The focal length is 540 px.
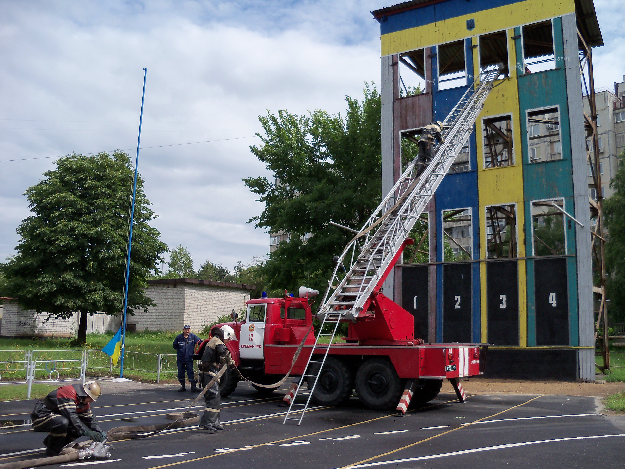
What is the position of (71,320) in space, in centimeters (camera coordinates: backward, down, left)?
(-4125, 654, 1828)

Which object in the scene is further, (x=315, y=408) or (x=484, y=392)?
(x=484, y=392)

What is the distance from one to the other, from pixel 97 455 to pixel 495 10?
20789 millimetres

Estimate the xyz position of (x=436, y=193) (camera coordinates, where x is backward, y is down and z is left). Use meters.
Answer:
(-21.17, -1.59, -4.84)

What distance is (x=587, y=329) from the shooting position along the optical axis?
17688mm

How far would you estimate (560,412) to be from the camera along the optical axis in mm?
11617

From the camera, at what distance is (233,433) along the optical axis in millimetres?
9172

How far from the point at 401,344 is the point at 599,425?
4096mm

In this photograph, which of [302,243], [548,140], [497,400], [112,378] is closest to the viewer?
[497,400]

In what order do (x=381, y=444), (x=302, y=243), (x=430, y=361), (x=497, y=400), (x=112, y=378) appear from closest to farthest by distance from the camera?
1. (x=381, y=444)
2. (x=430, y=361)
3. (x=497, y=400)
4. (x=112, y=378)
5. (x=302, y=243)

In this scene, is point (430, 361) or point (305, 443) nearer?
point (305, 443)

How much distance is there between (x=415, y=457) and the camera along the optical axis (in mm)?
7262

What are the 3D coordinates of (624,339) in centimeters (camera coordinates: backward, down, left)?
(-3684, 712, -2109)

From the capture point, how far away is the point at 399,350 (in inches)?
460

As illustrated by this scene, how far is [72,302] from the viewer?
27.3 metres

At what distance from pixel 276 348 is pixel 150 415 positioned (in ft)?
12.3

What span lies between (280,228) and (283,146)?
448 centimetres

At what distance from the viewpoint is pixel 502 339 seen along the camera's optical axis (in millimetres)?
18906

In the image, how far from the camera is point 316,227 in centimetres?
2881

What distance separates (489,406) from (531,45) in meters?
17.6

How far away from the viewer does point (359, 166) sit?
1117 inches

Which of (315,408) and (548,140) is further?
(548,140)

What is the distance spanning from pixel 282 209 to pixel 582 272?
15278 mm
